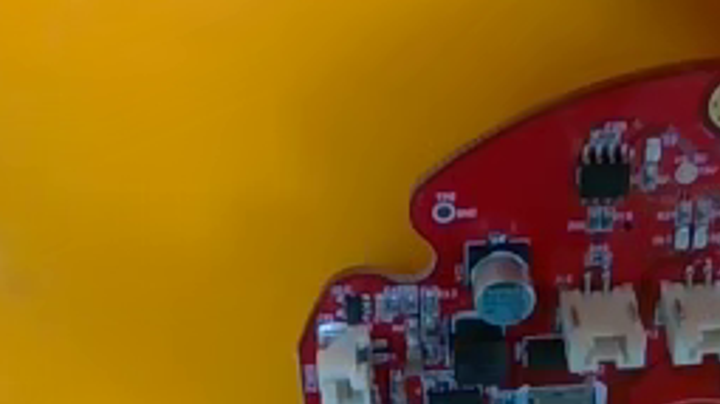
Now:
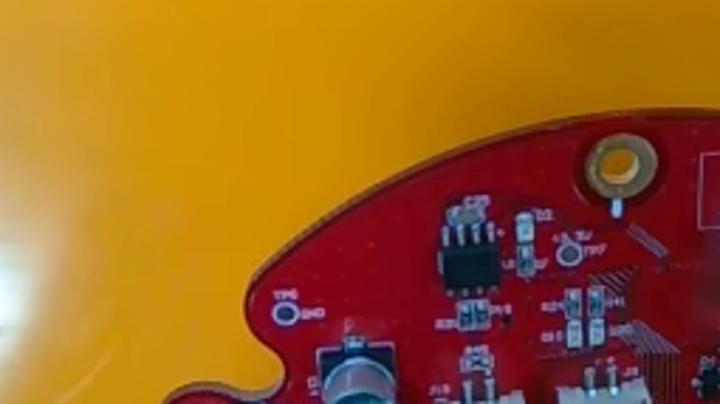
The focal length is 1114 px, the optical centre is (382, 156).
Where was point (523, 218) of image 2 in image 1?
moved
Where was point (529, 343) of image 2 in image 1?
moved
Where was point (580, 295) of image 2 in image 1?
moved
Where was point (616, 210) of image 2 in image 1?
moved
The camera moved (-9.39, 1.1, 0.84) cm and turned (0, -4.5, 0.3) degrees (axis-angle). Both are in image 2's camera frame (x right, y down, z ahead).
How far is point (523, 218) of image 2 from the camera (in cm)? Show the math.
In image 1: it moved, so can't triangulate
Estimated depth ≈ 9.8 cm
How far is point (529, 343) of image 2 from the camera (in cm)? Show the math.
In image 1: it moved, so can't triangulate
Estimated depth ≈ 10.2 cm
